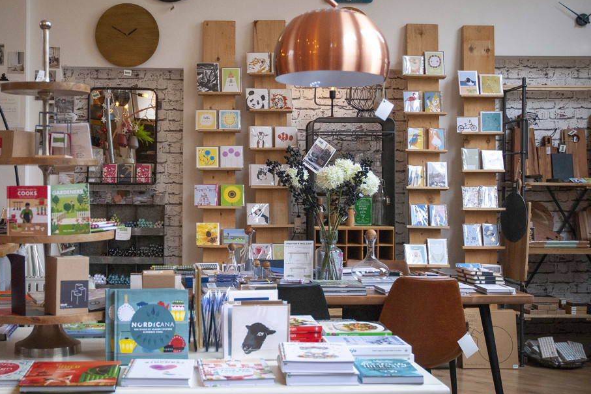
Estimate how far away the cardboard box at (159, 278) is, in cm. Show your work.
Edges: (142, 279), (181, 279)
Real size ~ 14.5 cm
Size in pixels = 181 - 142 = 39 px
Focal length ~ 580 px
Depth = focal length * real size / size in pixels = 580 * 14.5 / 39 = 215.6 cm
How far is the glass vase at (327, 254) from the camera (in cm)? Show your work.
Edges: (328, 230), (328, 279)
Real size ~ 30.3 cm
Size in pixels = 279 - 230 = 49 px
Depth = focal length * real size / size in pixels = 580 * 30.3 / 49 = 358.7 cm
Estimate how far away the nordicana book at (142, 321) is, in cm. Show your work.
Edges: (105, 328), (189, 328)
Real size ~ 29.9 cm
Size in pixels = 189 - 105 = 84 px
Depth = focal length * real size / size in pixels = 580 * 29.9 / 84 = 206.5 cm
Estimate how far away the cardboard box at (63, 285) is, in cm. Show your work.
Edges: (66, 256), (66, 315)
Real size ~ 21.7 cm
Size in pixels = 315 - 256 = 59 px
Depth = focal length * real size / size in pixels = 580 * 21.7 / 59 = 213.3 cm
